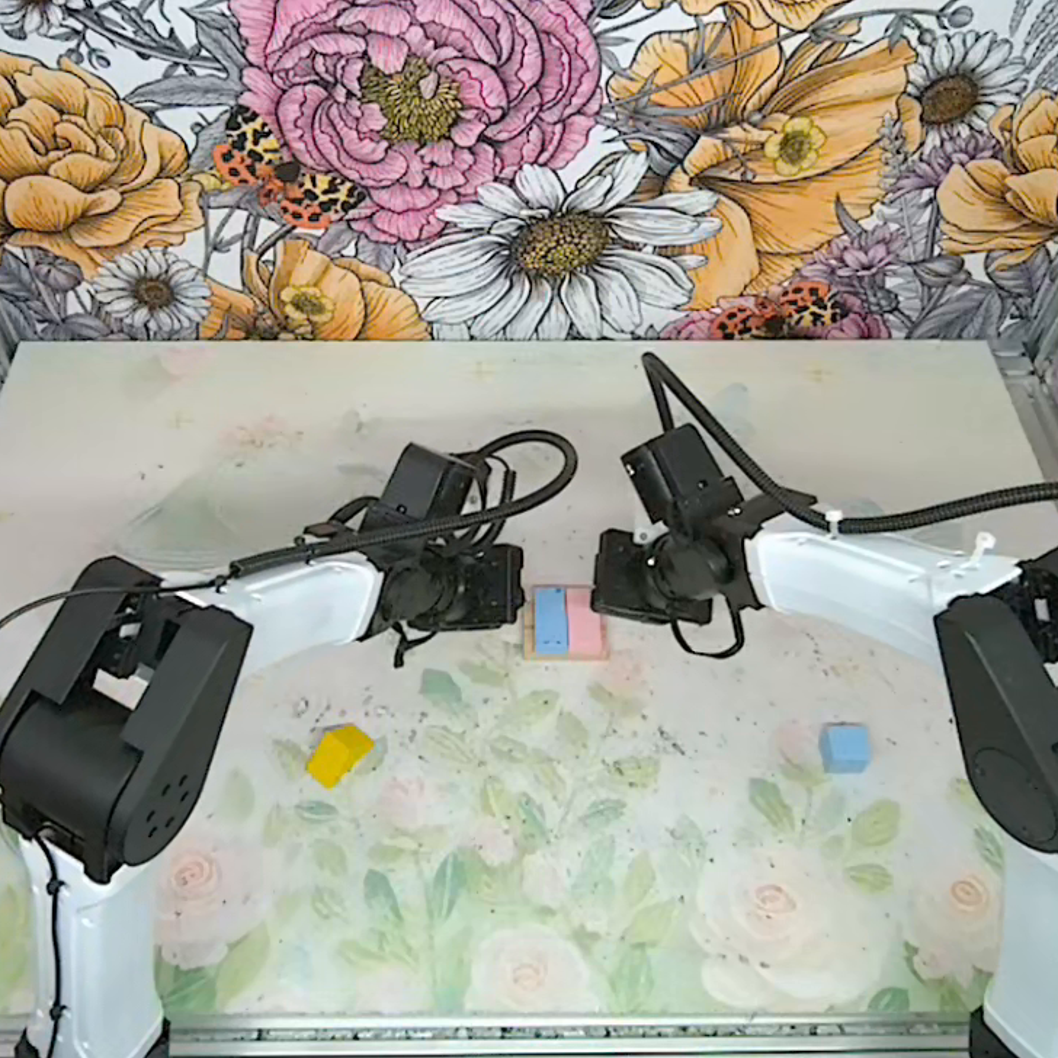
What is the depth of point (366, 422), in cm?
117.1
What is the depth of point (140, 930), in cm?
60.8
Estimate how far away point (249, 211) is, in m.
1.12
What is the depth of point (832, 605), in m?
0.67
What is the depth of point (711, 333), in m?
1.28
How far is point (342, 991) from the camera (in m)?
0.81
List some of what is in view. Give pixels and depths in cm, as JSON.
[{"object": "yellow wood block", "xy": [345, 747], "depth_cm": 91.9}]
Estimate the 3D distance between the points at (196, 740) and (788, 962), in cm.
53.4
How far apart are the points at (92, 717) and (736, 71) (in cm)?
80.3
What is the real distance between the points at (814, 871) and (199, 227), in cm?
83.5
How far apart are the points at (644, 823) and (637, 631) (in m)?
0.18
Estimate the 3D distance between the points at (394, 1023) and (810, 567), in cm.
46.1
